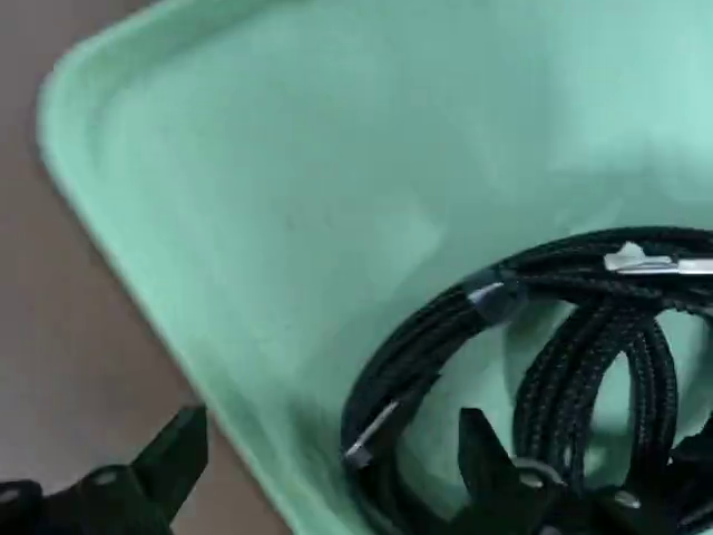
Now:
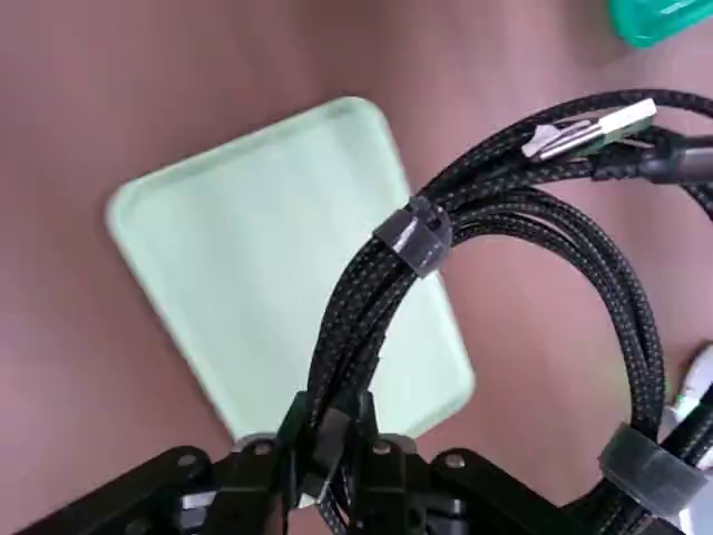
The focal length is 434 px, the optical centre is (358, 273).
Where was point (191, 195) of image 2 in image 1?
[177, 88]
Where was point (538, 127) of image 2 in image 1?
moved
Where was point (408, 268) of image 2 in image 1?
moved
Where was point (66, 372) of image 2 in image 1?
out of view
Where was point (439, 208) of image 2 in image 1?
moved
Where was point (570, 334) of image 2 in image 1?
out of view
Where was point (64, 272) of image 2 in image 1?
out of view
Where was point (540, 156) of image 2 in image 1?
moved
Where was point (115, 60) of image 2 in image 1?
out of view
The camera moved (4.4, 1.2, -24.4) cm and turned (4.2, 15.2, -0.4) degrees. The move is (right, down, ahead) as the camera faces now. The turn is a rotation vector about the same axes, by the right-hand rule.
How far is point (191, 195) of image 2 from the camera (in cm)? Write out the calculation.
Same point in image 1: (177, 88)
Lens distortion: small
Corrected for the turn = (177, 88) rotated by (-4.2, -15.2, 0.4) degrees = (31, 96)
Parallax in x = 31 − 191 = -160 px
Pixels from centre = 31 − 358 = -327 px
Depth = (focal length × move right − pixels from centre × move ahead) ÷ parallax = (434 × 4.4 − (-327) × (-24.4)) ÷ (-160) = (1909.6 − 7978.8) ÷ (-160) = -6069.2 ÷ (-160) = 37.9 cm
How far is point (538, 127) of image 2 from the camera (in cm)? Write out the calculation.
Same point in image 1: it moved, so can't triangulate
Depth ≈ 12.8 cm
